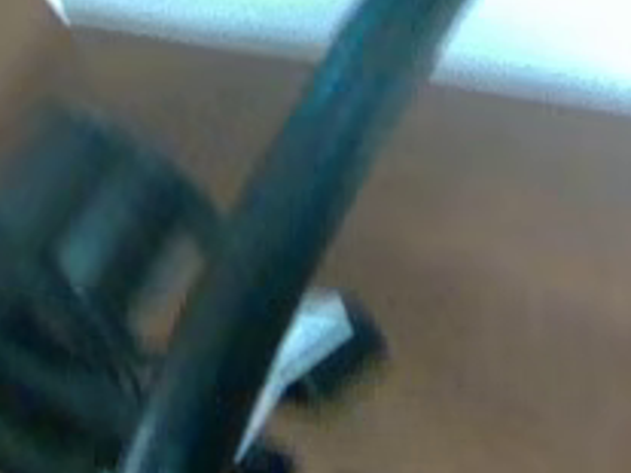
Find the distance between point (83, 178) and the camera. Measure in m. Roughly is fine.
0.30
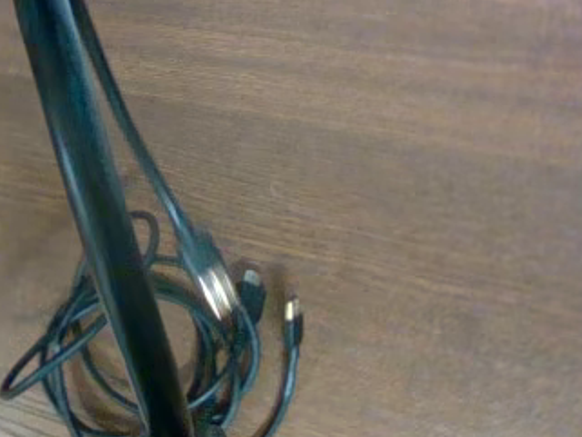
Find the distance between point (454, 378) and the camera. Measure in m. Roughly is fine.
0.38
